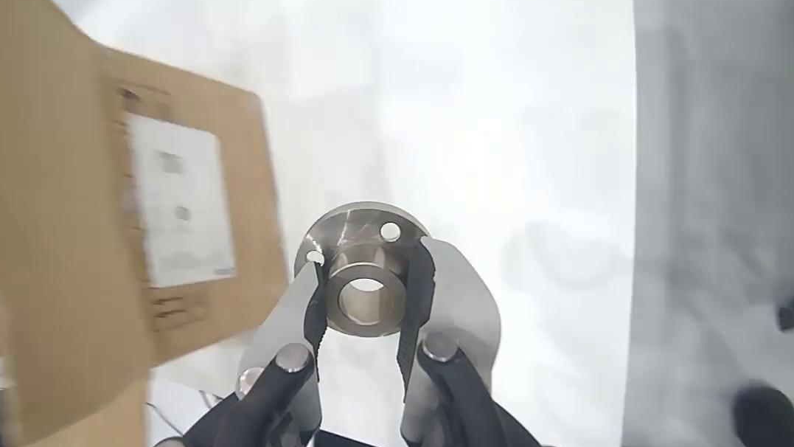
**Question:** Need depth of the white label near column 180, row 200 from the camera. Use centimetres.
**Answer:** Approx. 28 centimetres

